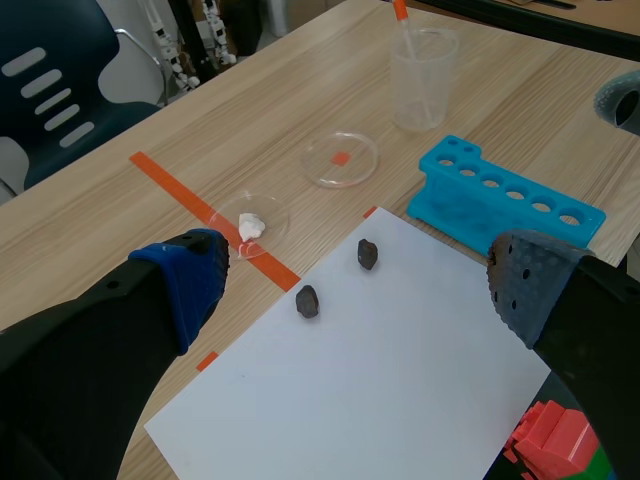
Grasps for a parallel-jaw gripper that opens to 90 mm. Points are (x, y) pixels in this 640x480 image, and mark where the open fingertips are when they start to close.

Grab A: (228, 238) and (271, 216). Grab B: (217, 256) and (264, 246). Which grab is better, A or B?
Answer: A

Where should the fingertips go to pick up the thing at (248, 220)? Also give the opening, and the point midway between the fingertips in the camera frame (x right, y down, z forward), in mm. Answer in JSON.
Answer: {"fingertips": [[232, 232], [274, 224]], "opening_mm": 46, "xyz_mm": [-74, -19, 417]}

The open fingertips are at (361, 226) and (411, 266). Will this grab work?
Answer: No

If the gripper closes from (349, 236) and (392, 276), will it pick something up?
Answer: Yes

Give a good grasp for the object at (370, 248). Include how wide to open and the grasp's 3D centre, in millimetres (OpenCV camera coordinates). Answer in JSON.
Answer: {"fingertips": [[347, 258], [388, 258]], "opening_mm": 38, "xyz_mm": [42, 11, 376]}

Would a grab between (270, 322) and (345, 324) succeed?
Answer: No

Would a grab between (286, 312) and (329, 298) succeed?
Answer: Yes

